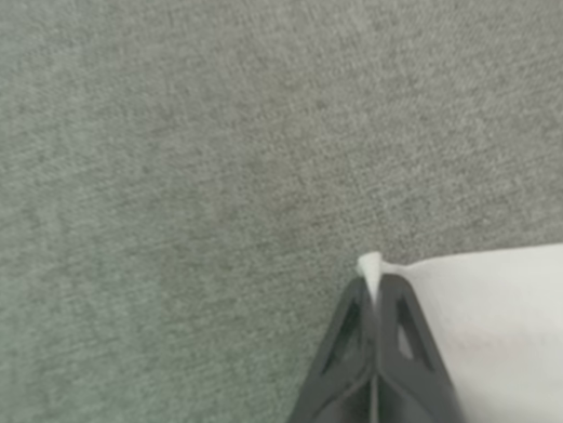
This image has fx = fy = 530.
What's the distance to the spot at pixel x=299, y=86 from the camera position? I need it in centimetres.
9.5
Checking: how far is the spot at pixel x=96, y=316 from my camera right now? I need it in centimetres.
9.1
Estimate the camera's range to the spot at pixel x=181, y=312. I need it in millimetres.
89
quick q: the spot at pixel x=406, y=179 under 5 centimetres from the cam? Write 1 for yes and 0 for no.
0
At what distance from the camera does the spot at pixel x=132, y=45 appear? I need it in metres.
0.102
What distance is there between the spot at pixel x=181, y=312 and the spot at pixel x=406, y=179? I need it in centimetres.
4.4
